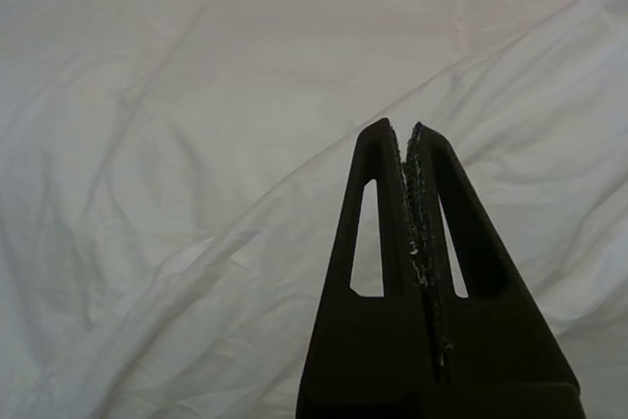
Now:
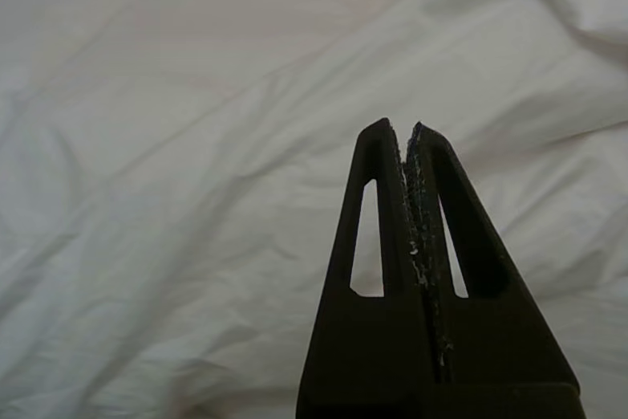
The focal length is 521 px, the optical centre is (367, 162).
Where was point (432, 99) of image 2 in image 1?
[620, 98]
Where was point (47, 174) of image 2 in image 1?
[170, 172]
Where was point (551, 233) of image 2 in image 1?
out of view
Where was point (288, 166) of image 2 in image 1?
[483, 162]
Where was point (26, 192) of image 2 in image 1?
[150, 190]
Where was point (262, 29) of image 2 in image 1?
[357, 28]
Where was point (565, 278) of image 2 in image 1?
out of view
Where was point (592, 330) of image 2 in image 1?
out of view
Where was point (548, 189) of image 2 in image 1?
out of view
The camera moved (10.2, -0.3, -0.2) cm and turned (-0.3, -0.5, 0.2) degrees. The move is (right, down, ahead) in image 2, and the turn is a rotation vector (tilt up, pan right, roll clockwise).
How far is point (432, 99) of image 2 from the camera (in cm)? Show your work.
Match in image 1: (620, 98)
Lens distortion: small
Without the rotation = (620, 98) rotated by (0.3, 0.5, -0.2) degrees = (626, 94)
Disparity in x = 626 - 432 = 194 px
Pixels from centre = 626 - 367 = 259 px
Depth = (focal length * move right - pixels from centre * move ahead) / disparity = (521 * 10.2 - 259 * (-0.2)) / 194 = (5314.2 - (-51.8)) / 194 = 5366 / 194 = 27.7 cm
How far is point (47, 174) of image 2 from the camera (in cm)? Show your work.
Match in image 1: (170, 172)
Lens distortion: small
Without the rotation = (170, 172) rotated by (0.3, 0.5, -0.2) degrees = (175, 170)
Disparity in x = 175 - 47 = 128 px
Pixels from centre = 175 - 367 = -192 px
Depth = (focal length * move right - pixels from centre * move ahead) / disparity = (521 * 10.2 - (-192) * (-0.2)) / 128 = (5314.2 - 38.4) / 128 = 5275.8 / 128 = 41.2 cm
